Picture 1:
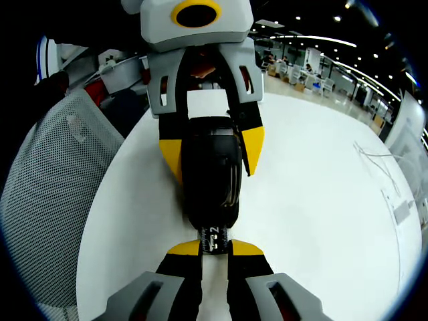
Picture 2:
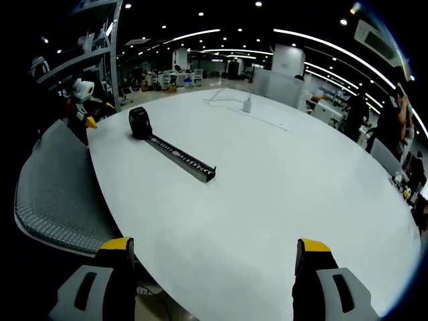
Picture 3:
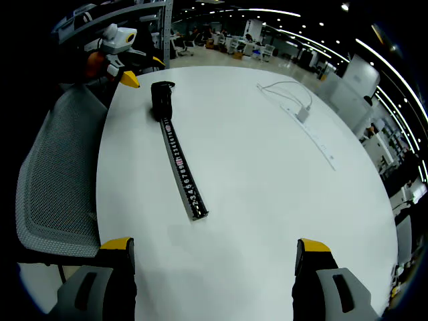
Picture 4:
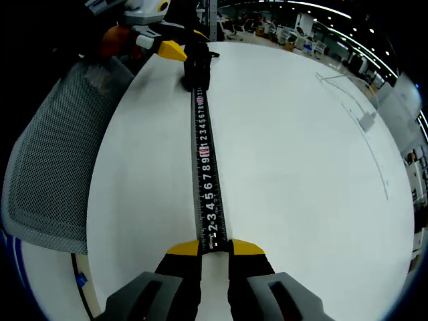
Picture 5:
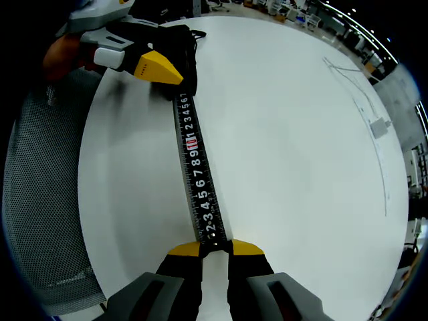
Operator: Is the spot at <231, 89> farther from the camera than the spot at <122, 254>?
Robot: Yes
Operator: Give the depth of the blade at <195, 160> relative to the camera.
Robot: 12.5 cm
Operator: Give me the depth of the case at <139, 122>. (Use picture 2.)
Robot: 33.4 cm
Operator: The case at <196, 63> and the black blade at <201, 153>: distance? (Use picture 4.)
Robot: 16.9 cm
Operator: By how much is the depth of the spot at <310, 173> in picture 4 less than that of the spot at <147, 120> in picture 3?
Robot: 14.7 cm
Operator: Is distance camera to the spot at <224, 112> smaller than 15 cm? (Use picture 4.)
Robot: No
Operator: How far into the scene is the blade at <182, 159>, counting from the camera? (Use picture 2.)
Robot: 28.1 cm
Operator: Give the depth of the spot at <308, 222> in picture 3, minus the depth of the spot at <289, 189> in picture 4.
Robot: 7.4 cm
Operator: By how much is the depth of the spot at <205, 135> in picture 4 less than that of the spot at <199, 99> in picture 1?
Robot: 22.0 cm
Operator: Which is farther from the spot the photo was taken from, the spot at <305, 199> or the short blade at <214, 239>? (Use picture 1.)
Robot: The spot at <305, 199>
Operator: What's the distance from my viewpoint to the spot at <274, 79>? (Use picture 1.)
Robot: 325.8 cm
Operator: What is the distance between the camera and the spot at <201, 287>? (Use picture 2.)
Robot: 12.1 cm
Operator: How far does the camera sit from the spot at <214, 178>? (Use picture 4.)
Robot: 13.3 cm
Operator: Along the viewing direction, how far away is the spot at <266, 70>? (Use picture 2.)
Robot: 98.9 cm
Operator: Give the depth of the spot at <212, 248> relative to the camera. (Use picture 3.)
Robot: 18.3 cm
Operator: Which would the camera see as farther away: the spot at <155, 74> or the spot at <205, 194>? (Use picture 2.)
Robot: The spot at <155, 74>
